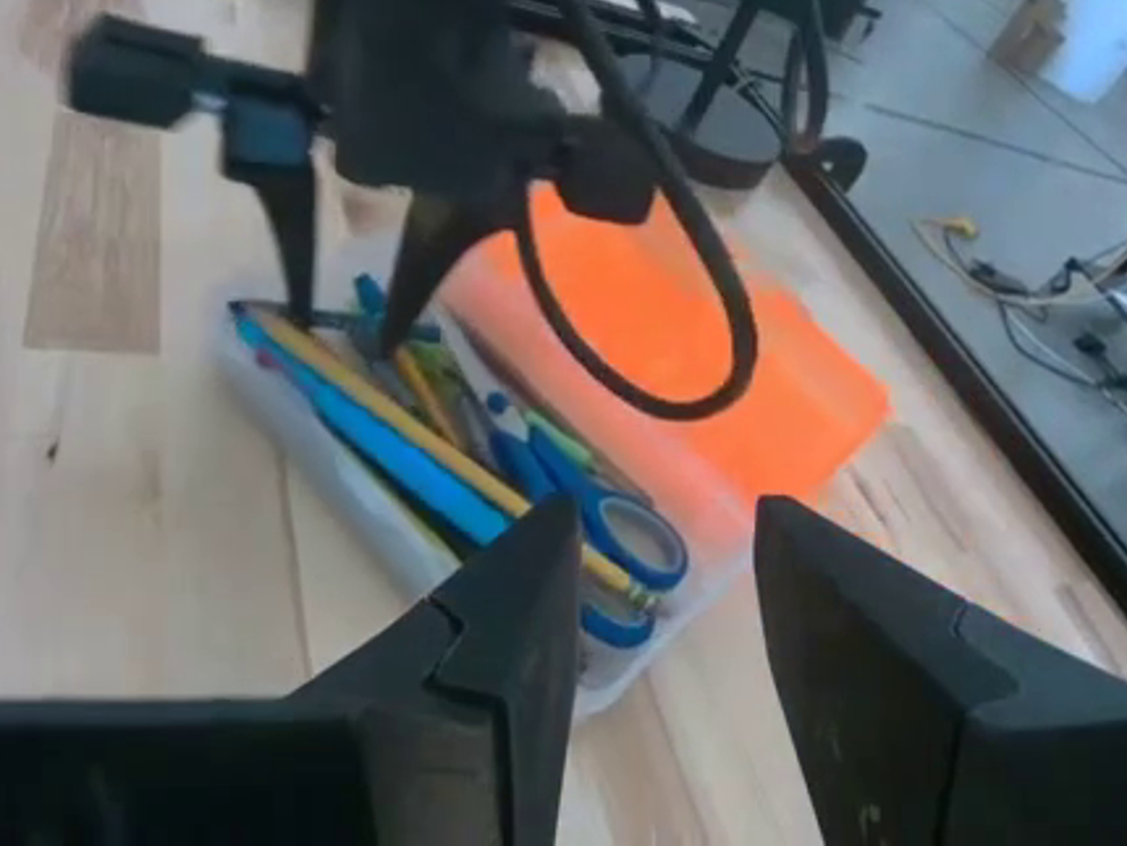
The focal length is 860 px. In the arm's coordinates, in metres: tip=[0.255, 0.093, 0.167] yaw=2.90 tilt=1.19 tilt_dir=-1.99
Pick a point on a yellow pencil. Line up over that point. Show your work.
Yellow pencil: pixel (315, 357)
Going straight down, the gripper lands: below the picture
Gap right in the picture ≈ -0.051 m
Gap up in the picture ≈ 0.175 m
Picture right, in the arm's axes = (cos(yaw), sin(yaw)) = (cos(2.90), sin(2.90)) = (-0.971, 0.239)
Picture up, in the arm's axes = (-sin(yaw), cos(yaw)) = (-0.239, -0.971)
Move = gap right × picture right + gap up × picture up = -0.051 × (-0.971, 0.239) + 0.175 × (-0.239, -0.971) = (0.008, -0.182) m
Goal = tip + move = (0.255, 0.093) + (0.008, -0.182) = (0.263, -0.089) m
Distance to move = √(0.008² + (-0.182)²) = 0.182 m
Already lined up (within 0.02 m)? 0.182 ≥ 0.02, so no
